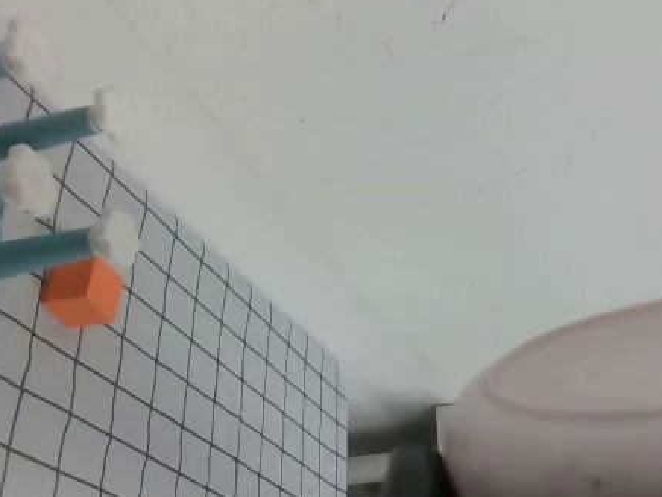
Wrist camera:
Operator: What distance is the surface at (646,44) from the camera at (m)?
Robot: approximately 0.599 metres
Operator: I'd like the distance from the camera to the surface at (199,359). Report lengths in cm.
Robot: approximately 76.7 centimetres
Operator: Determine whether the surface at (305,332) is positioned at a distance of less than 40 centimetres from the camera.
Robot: no
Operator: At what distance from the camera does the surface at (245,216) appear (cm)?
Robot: approximately 80.0 centimetres
